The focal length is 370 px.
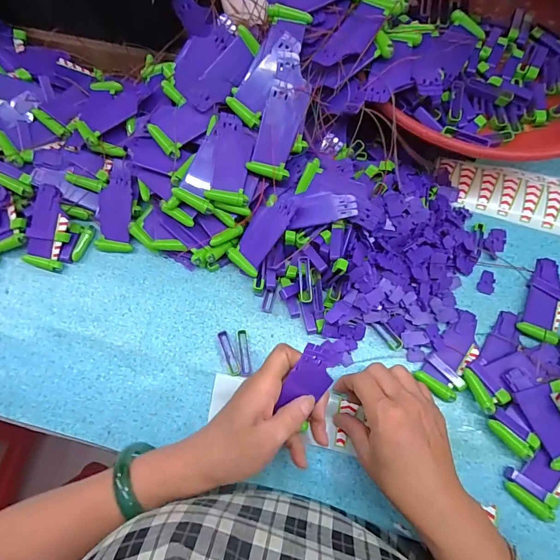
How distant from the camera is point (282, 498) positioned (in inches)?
10.82

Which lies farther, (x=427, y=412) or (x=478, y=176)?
(x=478, y=176)

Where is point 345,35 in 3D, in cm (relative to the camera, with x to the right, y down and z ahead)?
(6.2, -23.3, 34.9)

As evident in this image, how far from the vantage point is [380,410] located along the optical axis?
29.4 cm

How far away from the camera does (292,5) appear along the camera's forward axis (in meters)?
0.361

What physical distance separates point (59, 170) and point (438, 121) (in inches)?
16.12

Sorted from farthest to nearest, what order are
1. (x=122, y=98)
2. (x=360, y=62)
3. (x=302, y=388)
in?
(x=122, y=98)
(x=360, y=62)
(x=302, y=388)

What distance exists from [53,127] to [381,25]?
0.360m

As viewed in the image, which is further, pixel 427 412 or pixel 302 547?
pixel 427 412

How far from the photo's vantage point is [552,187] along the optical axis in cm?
41.6

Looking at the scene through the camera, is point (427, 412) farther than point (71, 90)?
No

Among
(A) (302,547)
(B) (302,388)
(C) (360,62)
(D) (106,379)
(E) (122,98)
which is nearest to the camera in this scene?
(A) (302,547)

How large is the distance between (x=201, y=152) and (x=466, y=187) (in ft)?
0.977

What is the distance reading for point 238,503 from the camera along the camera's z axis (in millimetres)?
264

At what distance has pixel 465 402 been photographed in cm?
36.2

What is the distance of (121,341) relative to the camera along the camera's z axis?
389mm

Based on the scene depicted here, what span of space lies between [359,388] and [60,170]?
0.391 metres

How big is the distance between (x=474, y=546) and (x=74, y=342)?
402 millimetres

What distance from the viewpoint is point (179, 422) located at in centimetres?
36.4

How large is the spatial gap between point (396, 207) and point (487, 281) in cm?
13.1

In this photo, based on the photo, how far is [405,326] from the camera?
37.6 centimetres

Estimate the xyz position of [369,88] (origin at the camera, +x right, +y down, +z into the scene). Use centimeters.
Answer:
(8.5, -18.1, 34.6)

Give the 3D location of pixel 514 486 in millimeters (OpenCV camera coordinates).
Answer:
(213, 187, 332)
